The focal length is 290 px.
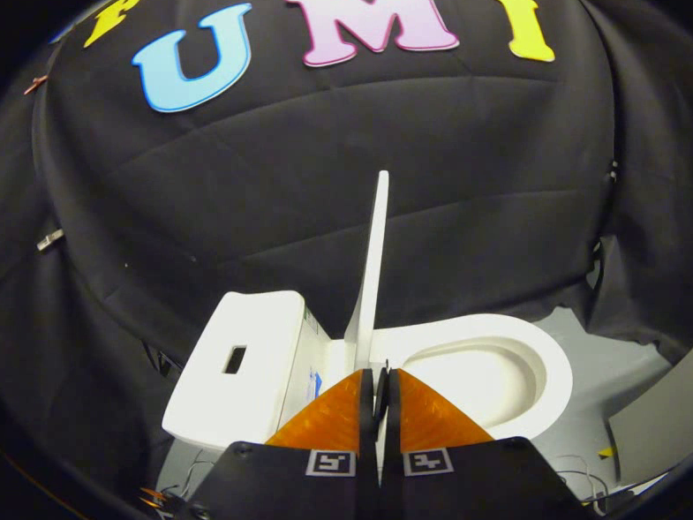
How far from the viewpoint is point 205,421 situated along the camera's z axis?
1.000 feet

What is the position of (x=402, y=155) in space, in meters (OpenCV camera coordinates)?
(0.128, -0.283, 0.634)

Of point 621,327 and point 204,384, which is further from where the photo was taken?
point 621,327

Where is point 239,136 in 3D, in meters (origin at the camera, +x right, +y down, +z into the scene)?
(-0.255, -0.323, 0.582)

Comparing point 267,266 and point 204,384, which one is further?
point 267,266

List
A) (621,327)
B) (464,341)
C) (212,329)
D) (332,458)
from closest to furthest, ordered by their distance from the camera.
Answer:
1. (332,458)
2. (212,329)
3. (464,341)
4. (621,327)

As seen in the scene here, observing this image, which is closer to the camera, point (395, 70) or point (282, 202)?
point (395, 70)

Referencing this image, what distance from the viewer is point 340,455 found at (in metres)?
0.07

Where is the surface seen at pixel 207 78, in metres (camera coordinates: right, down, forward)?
(-0.342, -0.477, 0.483)

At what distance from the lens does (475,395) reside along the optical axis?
1.701 ft

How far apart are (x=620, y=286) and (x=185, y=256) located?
1527mm

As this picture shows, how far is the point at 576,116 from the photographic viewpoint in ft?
1.75

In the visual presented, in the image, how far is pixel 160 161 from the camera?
1.916 feet

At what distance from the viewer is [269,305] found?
1.785ft

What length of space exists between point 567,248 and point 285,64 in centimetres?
108.0

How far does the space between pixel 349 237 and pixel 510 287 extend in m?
0.61

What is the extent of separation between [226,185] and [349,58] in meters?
0.45

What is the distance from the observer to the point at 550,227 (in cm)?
75.7

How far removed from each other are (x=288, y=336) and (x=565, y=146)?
90.3 cm

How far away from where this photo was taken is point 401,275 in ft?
2.72

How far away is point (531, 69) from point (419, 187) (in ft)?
1.67

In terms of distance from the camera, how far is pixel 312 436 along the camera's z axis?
3.28 inches

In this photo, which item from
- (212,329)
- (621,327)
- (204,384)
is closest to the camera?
(204,384)
